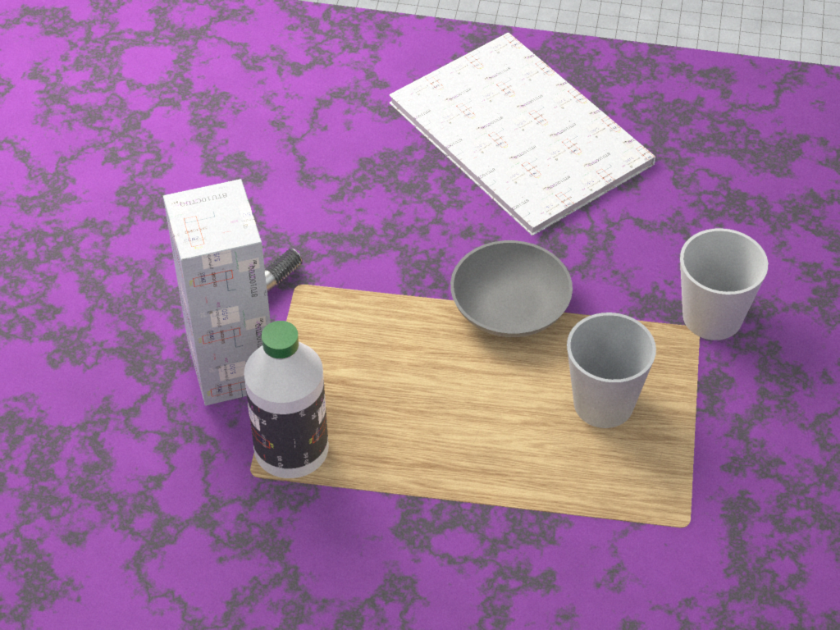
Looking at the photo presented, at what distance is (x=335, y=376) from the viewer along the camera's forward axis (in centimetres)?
158.3

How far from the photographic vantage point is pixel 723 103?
1813 mm

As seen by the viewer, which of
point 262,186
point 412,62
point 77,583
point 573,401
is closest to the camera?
point 77,583

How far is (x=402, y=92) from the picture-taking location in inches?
71.14

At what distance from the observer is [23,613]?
1.429m

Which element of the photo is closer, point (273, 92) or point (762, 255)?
point (762, 255)

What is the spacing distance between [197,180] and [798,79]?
647 millimetres

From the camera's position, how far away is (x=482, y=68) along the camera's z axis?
1830 millimetres

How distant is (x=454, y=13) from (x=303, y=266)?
135.6 cm

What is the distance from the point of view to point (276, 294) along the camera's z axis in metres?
1.648

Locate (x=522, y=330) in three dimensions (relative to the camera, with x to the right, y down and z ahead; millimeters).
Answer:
(96, 14, 1609)

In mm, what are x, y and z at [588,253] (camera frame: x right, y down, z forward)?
(165, -60, 1680)

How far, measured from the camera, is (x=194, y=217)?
1.435 meters

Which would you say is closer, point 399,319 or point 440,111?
point 399,319

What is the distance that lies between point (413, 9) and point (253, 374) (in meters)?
1.618

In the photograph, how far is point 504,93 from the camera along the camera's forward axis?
1.806 meters

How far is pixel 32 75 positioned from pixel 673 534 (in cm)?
85.5

